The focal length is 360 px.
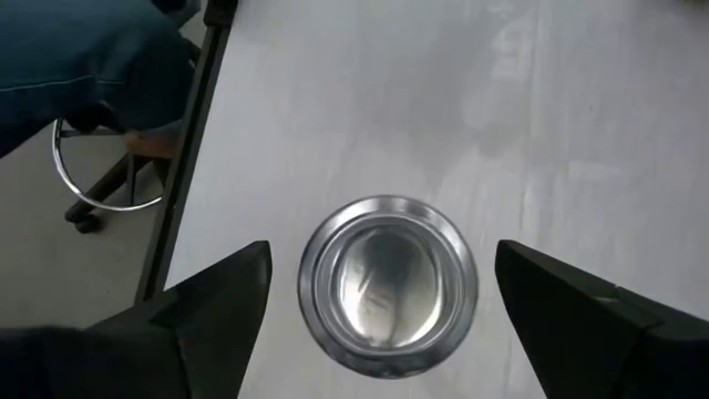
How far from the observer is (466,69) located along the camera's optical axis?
261mm

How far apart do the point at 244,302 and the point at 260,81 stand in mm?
222

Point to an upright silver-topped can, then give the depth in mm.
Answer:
(388,283), 119 mm

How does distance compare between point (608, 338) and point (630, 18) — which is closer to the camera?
point (608, 338)

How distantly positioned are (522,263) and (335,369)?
17.7 cm

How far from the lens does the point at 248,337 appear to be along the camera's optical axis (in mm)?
86

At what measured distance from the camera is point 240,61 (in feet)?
0.895

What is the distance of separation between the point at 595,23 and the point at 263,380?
34.3cm

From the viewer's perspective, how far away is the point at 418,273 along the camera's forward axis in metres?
0.119

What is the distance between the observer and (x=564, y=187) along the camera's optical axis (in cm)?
24.2

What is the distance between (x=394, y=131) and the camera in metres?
0.257

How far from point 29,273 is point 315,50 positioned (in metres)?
1.248

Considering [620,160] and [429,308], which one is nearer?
[429,308]

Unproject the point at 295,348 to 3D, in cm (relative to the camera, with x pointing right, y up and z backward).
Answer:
(-3.8, -9.9, -23.6)

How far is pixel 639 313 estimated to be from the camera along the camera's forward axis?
6.2 cm

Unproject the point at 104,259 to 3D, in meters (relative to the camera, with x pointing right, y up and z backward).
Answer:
(-0.716, -0.176, -1.024)

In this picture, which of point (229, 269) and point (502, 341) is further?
point (502, 341)

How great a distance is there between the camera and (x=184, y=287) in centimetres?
7.2
